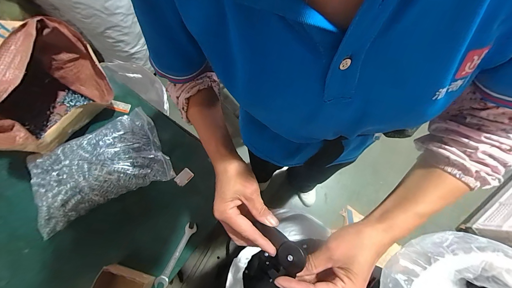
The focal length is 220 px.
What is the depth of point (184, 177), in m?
0.530
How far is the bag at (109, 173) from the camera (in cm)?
45.8
